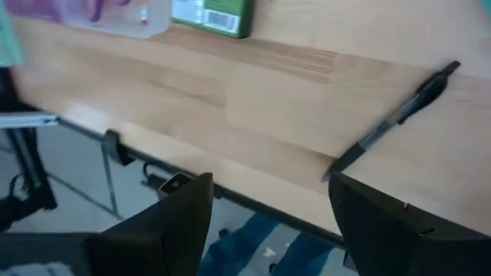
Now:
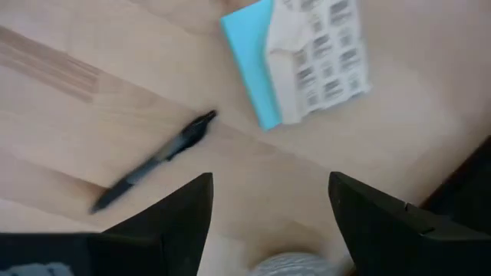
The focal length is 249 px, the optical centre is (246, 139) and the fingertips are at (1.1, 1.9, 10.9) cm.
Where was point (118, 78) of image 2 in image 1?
[352, 56]
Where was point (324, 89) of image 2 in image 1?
out of view
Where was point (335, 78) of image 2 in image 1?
out of view
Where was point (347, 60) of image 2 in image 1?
out of view
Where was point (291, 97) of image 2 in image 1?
out of view
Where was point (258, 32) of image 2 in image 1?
out of view
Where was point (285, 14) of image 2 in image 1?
out of view
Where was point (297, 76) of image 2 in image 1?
out of view
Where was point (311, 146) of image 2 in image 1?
out of view
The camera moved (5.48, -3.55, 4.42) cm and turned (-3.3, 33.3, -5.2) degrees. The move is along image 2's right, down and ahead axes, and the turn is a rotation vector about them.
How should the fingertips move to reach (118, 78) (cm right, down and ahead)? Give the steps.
Same point in image 1: (352, 56)
Lens distortion: small
With the camera's turn undone = (352, 56) rotated by (3.3, -33.3, 5.2) degrees = (209, 49)
Parallax in x = 209 - 118 = 91 px
Pixels from centre = 209 - 246 = -37 px
Depth = (focal length * move right - pixels from centre * move ahead) / parallax = (249 * 5.48 - (-37) * 4.42) / 91 = (1364.52 - (-163.54)) / 91 = 1528.06 / 91 = 16.8 cm
Right of the camera = (x - centre x) * depth / focal length = (118 - 246) * 16.8 / 249 = -8.6 cm
Down from the camera = (y - centre y) * depth / focal length = (78 - 139) * 16.8 / 249 = -4.1 cm
From the fingertips = (right, down, depth) - fingertips = (-8.6, -4.1, 16.8) - (1.1, 1.9, 10.9) = (-9.7, -6.0, 5.9) cm
Is that point where the fingertips would close? no
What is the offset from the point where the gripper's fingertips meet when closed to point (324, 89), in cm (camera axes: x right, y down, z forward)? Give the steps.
Same point in image 1: out of view, so can't triangulate
Estimated depth: about 16.3 cm
Right of the camera = (x - centre x) * depth / focal length = (324 - 246) * 16.3 / 249 = 5.1 cm
Down from the camera = (y - centre y) * depth / focal length = (89 - 139) * 16.3 / 249 = -3.3 cm
From the fingertips = (right, down, depth) - fingertips = (5.1, -3.3, 16.3) - (1.1, 1.9, 10.9) = (4.0, -5.2, 5.4) cm
Is that point where the fingertips would close? no
